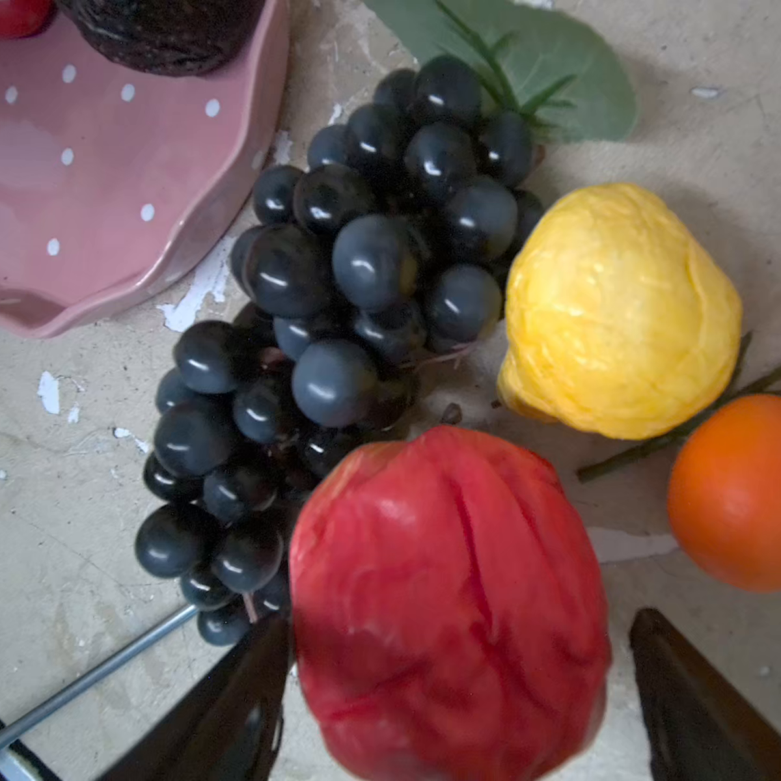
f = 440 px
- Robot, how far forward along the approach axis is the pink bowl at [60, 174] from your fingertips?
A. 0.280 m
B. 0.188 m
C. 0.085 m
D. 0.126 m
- D.
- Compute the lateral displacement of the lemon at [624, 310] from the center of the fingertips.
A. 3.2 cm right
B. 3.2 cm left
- A.
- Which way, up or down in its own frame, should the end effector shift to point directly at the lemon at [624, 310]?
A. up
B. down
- A.
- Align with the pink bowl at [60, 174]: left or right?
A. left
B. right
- A.
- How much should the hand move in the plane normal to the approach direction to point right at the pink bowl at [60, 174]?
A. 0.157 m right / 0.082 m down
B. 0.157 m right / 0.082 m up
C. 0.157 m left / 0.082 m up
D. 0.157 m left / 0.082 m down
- C.
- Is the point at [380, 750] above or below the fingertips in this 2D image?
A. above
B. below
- B.
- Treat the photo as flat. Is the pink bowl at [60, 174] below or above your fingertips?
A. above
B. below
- A.
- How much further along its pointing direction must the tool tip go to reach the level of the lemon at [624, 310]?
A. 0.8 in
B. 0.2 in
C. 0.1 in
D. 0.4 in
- A.
